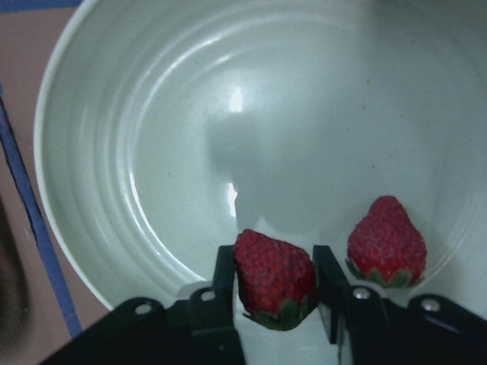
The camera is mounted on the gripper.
With depth held fixed, what translation aligns the gripper with the plate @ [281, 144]?
1: right by 0.2 centimeters and down by 5.5 centimeters 2: right by 0.2 centimeters and up by 5.5 centimeters

2

The strawberry: nearer than 1 centimeter to the end effector's fingertips?
1: No 2: Yes

1

